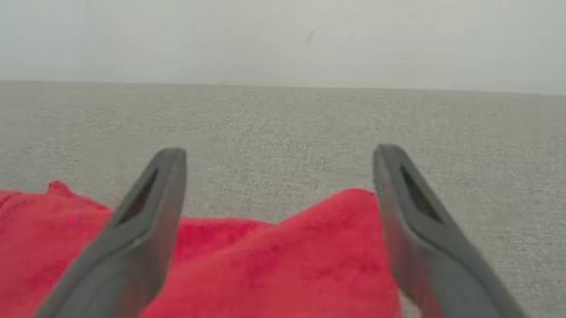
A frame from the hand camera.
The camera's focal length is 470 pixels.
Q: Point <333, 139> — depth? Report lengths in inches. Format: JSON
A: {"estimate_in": 14}
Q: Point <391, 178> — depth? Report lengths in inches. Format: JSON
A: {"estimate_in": 4}
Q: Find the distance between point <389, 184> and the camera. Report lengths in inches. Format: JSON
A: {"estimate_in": 4}
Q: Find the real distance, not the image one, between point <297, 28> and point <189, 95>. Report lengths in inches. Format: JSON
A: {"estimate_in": 8}
